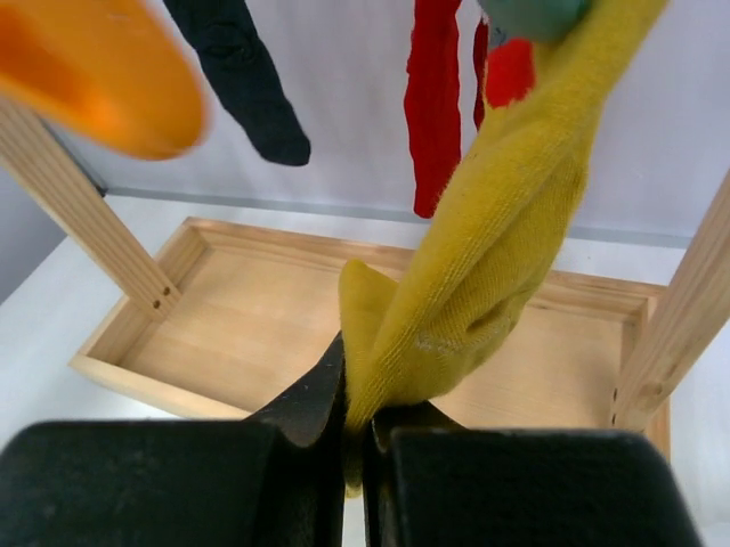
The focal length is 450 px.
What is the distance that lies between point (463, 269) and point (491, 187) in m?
0.015

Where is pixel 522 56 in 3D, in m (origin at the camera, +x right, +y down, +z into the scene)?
(0.027, -0.038, 0.075)

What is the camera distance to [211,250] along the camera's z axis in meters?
0.622

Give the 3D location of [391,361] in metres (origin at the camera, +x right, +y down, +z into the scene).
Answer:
(0.005, 0.016, 0.087)

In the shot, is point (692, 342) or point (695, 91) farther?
point (695, 91)

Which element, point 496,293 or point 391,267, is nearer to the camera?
point 496,293

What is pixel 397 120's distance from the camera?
0.515 meters

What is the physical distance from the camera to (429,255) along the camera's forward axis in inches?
3.27

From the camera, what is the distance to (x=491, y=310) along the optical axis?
95 millimetres

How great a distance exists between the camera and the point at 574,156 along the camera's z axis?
7.9 centimetres

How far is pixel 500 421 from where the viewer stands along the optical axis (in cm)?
40.1

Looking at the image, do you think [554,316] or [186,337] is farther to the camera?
[186,337]

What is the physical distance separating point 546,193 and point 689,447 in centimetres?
39.5

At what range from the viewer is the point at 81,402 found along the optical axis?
510mm

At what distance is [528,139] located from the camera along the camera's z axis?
73 millimetres

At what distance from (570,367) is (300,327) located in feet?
0.933

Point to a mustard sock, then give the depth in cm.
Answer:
[491,252], 8.4 cm

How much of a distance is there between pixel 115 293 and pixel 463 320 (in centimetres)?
64.4
